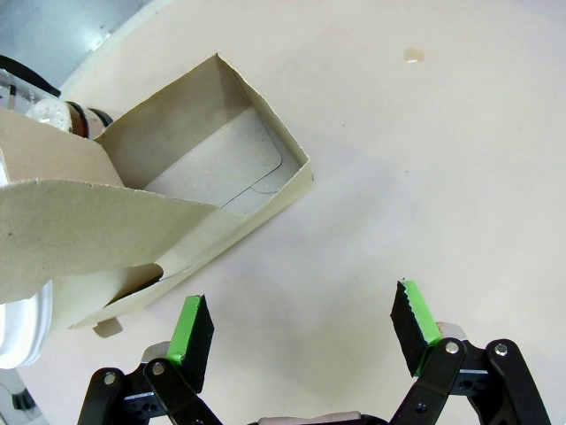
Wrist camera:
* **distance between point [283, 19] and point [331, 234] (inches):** 7.7
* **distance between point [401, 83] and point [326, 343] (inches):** 8.5
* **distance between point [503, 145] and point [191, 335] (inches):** 10.5
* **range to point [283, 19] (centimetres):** 25.3
